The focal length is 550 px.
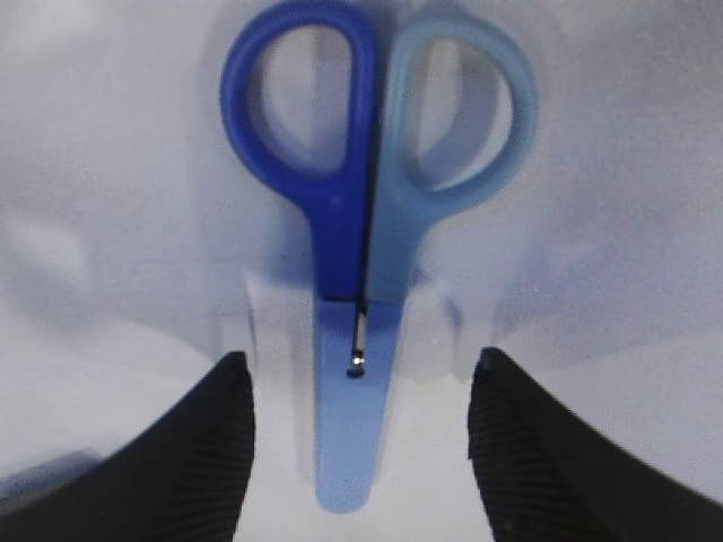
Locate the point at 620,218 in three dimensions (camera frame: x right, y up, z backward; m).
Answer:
(0.050, 0.006, -0.109)

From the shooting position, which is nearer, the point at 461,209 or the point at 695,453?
the point at 461,209

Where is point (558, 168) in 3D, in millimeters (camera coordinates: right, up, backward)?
(36, 15, -104)

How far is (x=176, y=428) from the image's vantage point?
0.086m

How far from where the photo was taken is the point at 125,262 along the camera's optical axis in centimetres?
11.3

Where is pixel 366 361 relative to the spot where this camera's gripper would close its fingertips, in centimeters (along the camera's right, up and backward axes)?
(0.2, 0.1, 0.1)

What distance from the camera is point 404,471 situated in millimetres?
146

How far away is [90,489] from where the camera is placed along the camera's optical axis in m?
0.070

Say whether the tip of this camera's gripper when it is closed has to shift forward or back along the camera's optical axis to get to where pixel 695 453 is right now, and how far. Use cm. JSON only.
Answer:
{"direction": "forward", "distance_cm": 2.1}

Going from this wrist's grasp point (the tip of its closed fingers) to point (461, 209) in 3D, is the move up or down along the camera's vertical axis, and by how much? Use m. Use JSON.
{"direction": "up", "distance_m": 0.033}

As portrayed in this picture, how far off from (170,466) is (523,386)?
0.060 m

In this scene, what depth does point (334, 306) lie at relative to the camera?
111 mm

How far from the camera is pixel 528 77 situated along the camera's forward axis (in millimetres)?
93

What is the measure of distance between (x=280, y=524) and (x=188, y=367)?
0.060 meters

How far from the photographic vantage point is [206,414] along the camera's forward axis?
0.295 feet

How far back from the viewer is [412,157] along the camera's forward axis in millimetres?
102

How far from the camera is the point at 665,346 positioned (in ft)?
0.410

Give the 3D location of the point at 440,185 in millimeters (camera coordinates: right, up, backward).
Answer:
(14, 12, -104)

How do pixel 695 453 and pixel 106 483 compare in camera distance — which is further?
pixel 695 453

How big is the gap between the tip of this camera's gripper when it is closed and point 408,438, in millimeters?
31

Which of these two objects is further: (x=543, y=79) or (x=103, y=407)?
(x=103, y=407)

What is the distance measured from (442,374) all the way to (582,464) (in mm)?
54

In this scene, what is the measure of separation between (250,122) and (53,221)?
45 millimetres

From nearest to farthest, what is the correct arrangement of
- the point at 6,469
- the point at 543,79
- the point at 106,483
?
the point at 106,483 < the point at 543,79 < the point at 6,469

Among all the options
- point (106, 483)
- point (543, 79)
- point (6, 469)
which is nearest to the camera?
point (106, 483)

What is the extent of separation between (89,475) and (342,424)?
0.221 ft

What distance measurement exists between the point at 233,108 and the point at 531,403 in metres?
0.070
